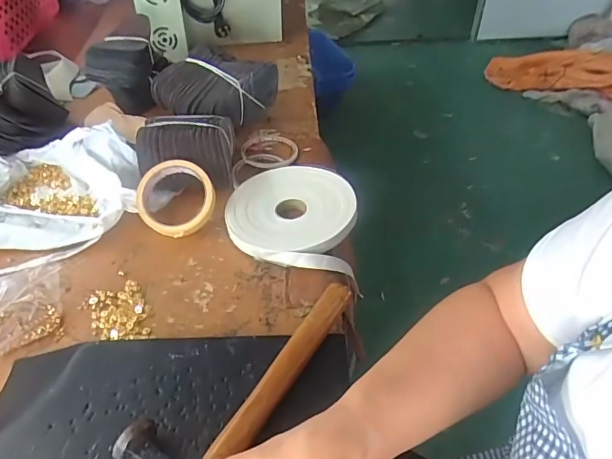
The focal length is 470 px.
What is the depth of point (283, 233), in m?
0.571
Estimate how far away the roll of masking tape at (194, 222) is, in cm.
58.7
